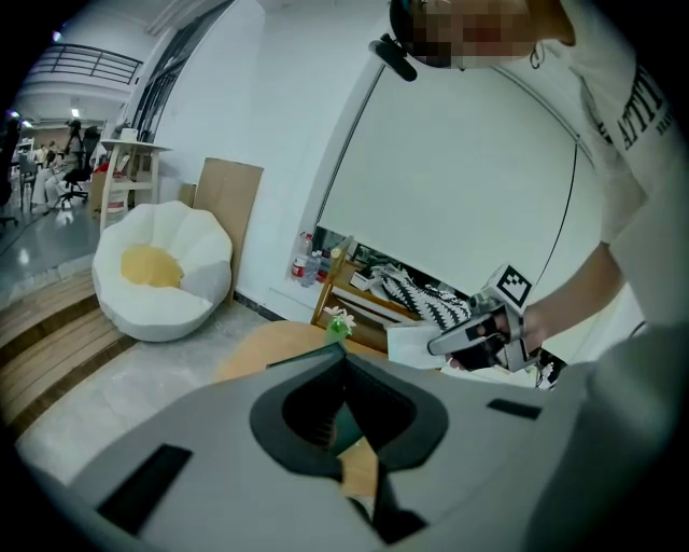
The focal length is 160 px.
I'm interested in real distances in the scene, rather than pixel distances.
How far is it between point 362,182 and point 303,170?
371 millimetres

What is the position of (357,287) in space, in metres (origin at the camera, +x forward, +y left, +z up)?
(0.631, -0.052, -0.051)

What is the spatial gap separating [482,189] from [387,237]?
721mm

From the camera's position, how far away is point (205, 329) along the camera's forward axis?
33.25 inches

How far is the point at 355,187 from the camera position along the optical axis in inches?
37.78

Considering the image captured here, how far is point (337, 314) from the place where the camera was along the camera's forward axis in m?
0.56

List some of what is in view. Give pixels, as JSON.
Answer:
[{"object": "white beanbag seat", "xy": [162, 270]}]

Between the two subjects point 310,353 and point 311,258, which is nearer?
point 310,353

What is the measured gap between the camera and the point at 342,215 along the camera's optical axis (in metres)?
1.03

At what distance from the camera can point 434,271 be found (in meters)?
1.01

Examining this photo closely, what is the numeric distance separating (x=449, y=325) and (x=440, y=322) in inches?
1.65

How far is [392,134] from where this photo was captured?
0.81 metres

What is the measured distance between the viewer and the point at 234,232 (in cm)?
96.6

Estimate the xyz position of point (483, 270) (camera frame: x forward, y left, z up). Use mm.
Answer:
(931, -968, 29)

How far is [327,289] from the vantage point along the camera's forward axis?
642 mm

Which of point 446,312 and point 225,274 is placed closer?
point 446,312

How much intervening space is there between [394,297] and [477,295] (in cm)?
38.2

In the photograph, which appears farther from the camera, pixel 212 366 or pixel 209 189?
pixel 209 189
